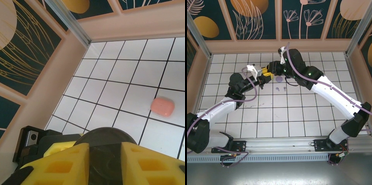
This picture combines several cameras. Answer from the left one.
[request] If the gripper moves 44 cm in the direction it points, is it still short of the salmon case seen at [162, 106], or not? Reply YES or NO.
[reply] NO
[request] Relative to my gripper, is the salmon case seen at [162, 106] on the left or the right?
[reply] right
